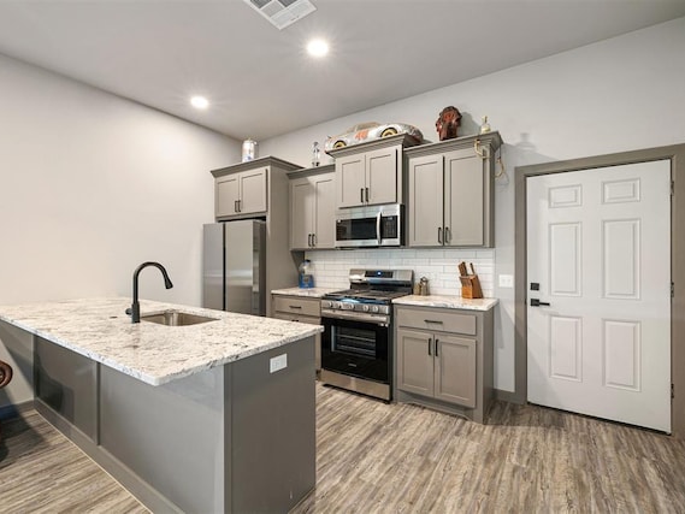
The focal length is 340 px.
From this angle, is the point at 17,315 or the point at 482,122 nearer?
the point at 17,315

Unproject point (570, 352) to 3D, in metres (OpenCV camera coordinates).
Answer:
(1.88, 0.79, 2.90)

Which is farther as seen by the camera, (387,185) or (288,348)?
(387,185)

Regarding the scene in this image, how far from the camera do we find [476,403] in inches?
107

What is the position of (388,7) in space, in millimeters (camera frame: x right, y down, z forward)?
(304, -1684, 2306)

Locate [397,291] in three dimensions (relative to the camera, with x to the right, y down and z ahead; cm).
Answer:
(57, 37, 358)

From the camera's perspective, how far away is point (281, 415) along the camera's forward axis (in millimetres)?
1673

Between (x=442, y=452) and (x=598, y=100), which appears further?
(x=598, y=100)

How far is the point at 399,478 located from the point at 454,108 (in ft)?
9.94

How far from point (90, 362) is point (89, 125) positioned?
7.77 ft

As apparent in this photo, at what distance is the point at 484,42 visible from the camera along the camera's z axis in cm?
273

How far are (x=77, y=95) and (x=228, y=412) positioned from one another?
11.2ft

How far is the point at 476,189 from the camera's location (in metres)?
2.97

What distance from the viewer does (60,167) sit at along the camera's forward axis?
2.98 m

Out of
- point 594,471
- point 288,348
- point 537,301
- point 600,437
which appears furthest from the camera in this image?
point 537,301

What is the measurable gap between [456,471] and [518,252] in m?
1.86

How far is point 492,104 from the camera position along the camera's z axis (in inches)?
126

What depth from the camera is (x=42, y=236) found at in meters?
2.86

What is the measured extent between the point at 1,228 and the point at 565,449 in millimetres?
4555

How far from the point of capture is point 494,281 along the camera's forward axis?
10.4 feet

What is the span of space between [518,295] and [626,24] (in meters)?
2.16

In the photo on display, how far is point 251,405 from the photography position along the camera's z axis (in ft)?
4.96

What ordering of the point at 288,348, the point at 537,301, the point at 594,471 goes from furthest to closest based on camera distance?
the point at 537,301 → the point at 594,471 → the point at 288,348
